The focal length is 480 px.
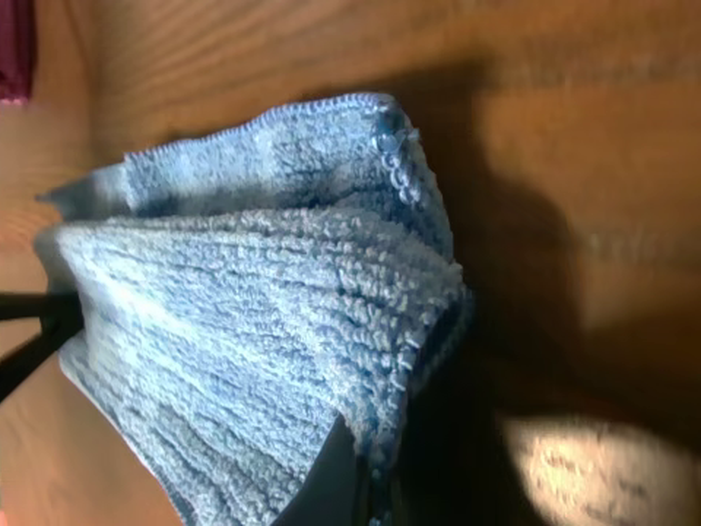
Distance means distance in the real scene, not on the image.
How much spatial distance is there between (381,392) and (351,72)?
0.226 ft

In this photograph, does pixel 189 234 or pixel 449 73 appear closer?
pixel 449 73

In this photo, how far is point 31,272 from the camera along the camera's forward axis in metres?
0.45

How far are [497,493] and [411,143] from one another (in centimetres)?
6.5

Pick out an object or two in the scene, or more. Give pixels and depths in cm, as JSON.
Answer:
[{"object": "cloth", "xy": [249, 294], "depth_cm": 12.1}]

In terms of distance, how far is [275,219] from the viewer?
0.11 metres

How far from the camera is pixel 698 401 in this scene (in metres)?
0.06

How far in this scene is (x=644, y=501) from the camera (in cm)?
6.4

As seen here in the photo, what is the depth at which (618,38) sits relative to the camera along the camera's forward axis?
6.3cm

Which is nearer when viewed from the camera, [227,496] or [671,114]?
[671,114]

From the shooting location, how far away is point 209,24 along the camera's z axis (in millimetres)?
155

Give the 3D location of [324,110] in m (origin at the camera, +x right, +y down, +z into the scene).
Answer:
(-0.005, -0.033, 0.103)

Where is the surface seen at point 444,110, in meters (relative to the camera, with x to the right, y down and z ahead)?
(0.017, -0.028, 0.086)

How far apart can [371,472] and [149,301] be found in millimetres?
133

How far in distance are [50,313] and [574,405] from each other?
0.899 ft

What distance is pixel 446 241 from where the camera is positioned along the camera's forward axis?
0.280ft

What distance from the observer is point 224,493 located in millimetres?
148

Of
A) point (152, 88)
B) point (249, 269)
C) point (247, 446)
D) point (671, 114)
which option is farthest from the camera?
point (152, 88)
